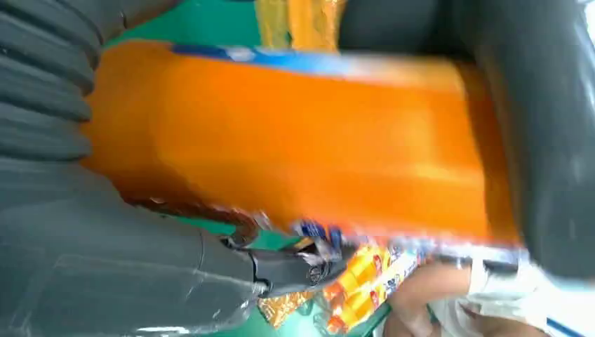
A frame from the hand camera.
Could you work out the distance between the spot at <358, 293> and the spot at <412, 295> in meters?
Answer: The distance of the spot at <358, 293> from the spot at <412, 295> is about 0.218 meters.
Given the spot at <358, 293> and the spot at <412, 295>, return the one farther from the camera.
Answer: Depth comparison of the spot at <358, 293> and the spot at <412, 295>: the farther is the spot at <412, 295>.
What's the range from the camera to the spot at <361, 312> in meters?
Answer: Relative to the camera, the spot at <361, 312> sits at a depth of 0.467 meters.
